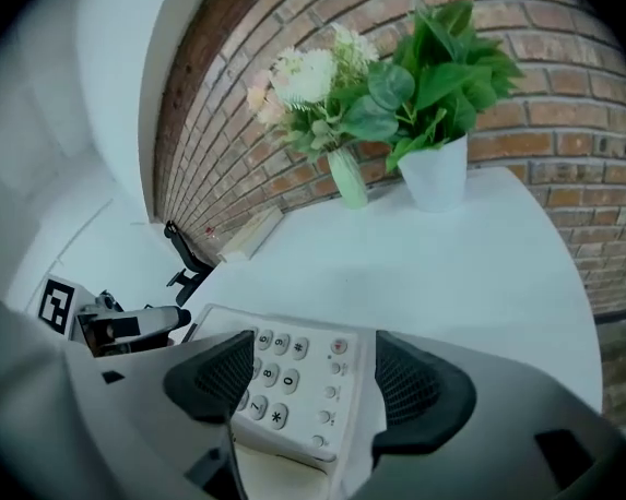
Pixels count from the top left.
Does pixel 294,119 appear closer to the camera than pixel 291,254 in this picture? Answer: yes
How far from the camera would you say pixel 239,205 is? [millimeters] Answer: 698 millimeters
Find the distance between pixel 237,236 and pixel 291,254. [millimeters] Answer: 279 millimeters
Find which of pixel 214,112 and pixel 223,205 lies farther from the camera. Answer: pixel 223,205
